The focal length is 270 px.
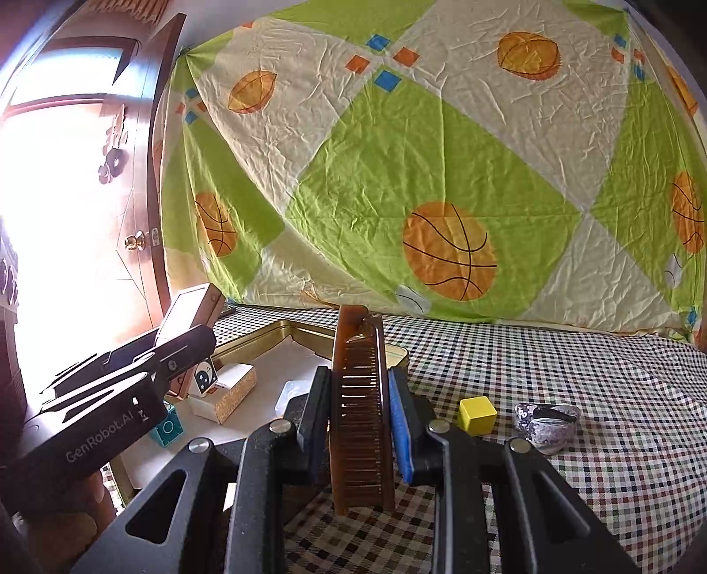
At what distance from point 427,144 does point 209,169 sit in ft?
1.607

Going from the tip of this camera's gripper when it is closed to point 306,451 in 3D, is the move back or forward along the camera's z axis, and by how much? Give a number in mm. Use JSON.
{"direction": "back", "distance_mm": 60}

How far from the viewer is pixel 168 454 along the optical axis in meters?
0.173

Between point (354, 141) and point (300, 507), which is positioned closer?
point (300, 507)

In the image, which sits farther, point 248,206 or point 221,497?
point 248,206

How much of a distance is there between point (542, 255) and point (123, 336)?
1.456 meters

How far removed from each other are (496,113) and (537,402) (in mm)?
415

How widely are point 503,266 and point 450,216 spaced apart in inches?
4.60

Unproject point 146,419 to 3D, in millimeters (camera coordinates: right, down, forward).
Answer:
(-75, 41, 69)

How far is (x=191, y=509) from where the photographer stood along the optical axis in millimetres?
41

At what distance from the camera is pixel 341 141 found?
40.5 centimetres

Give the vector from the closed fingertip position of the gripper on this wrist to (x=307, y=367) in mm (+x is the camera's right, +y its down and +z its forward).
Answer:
(-63, 43, 203)

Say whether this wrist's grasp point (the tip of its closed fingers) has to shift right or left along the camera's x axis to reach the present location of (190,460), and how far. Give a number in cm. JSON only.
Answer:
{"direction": "left", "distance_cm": 4.8}

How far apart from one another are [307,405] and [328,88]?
0.520m

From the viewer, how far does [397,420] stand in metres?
0.086

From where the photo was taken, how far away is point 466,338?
1.304 feet

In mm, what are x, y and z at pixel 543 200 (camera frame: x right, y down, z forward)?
(288, -160, 324)

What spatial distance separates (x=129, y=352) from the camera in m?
0.127

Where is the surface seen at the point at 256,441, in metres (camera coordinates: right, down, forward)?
(-0.029, 0.040, 0.068)

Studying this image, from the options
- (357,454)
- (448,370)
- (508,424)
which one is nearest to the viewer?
(357,454)

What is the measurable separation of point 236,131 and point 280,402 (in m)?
0.555

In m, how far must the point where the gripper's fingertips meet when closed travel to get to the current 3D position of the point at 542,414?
0.170

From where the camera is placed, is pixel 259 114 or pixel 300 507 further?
pixel 259 114

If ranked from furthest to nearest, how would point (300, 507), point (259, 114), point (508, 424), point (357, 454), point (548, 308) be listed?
point (259, 114) → point (548, 308) → point (508, 424) → point (300, 507) → point (357, 454)

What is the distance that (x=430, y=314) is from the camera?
474 mm

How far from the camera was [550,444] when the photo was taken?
0.161 meters

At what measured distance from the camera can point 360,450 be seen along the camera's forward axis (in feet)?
0.305
